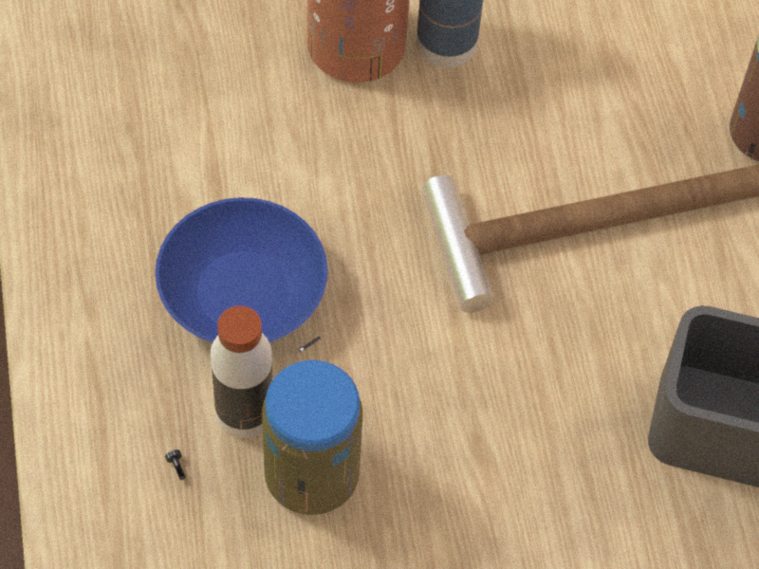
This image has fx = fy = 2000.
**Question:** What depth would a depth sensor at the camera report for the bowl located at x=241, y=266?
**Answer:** 5.0 ft

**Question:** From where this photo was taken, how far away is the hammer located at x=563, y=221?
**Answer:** 5.1 ft

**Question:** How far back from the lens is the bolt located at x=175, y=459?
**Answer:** 4.8 ft

